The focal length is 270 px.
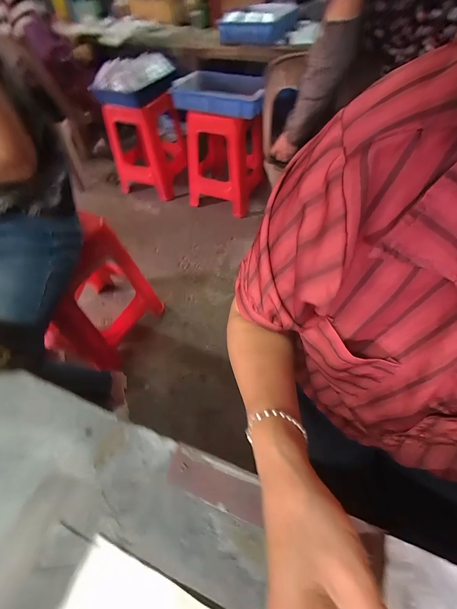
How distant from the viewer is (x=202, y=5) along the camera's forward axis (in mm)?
1640

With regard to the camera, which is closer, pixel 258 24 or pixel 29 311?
pixel 29 311

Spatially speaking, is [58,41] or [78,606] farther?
[58,41]

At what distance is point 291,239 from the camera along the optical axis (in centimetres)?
20.5

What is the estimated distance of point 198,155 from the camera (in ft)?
4.829

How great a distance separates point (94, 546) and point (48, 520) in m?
0.055

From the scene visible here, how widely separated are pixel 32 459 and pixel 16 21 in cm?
231.2

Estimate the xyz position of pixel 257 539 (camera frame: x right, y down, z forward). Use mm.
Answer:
(25, 210, 237)

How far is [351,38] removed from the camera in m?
0.635

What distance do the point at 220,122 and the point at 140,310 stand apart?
100.7 centimetres

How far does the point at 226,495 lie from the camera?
25.5cm

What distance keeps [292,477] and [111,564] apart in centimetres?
18.9

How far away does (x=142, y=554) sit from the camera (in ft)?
0.770

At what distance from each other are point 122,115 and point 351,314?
1769mm

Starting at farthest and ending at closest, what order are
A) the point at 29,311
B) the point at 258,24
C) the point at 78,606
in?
the point at 258,24 → the point at 29,311 → the point at 78,606

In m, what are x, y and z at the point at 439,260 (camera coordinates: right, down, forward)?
(0.129, -0.027, 0.162)

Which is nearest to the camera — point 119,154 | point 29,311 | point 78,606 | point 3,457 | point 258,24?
point 78,606

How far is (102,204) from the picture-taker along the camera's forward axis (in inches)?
72.01

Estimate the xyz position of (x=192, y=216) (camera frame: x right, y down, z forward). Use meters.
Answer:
(-0.221, -0.548, 1.657)

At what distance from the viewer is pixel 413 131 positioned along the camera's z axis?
0.431 feet

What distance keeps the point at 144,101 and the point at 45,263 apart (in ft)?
4.148

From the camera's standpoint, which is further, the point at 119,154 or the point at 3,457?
the point at 119,154

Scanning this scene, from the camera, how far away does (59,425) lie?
0.301 m
